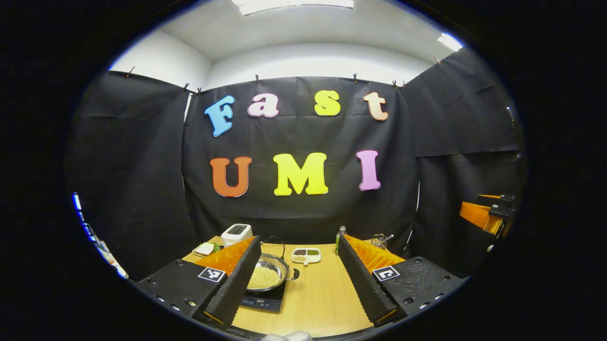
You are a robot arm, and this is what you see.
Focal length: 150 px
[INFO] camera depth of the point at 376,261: 0.084m
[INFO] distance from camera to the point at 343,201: 0.964m
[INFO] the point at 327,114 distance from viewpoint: 0.985m
